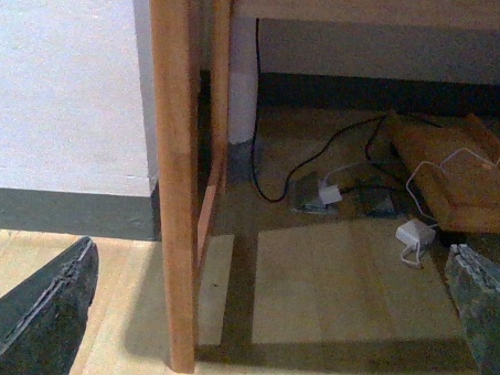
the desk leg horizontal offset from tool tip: Left 7.1 centimeters.
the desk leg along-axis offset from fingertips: 31.5 centimeters.
